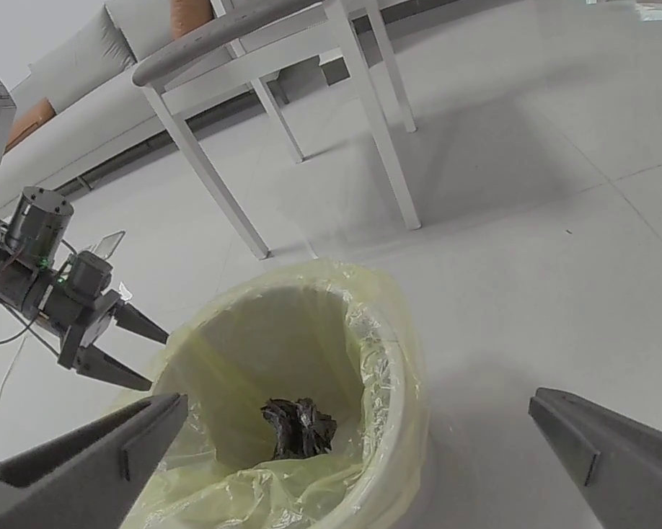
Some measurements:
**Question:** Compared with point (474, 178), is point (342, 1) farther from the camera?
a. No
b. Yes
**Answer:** a. No

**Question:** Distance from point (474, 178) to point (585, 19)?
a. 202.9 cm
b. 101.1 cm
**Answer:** b. 101.1 cm

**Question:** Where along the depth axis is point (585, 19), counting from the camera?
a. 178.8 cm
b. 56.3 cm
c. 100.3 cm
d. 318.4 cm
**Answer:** c. 100.3 cm

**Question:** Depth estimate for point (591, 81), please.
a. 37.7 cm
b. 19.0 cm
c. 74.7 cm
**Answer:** c. 74.7 cm

